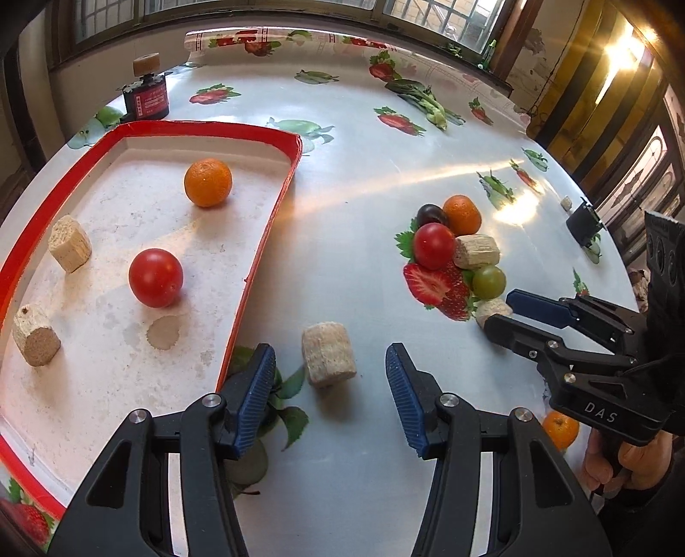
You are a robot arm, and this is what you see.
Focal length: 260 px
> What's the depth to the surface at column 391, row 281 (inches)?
6.8 inches
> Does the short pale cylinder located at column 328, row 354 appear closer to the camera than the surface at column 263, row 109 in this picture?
yep
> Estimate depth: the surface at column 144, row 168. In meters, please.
0.181 meters
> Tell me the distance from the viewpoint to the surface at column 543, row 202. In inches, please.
12.7 inches
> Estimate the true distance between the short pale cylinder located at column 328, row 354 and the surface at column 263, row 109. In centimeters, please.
29.9 centimeters
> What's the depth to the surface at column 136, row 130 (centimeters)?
17.9 centimeters
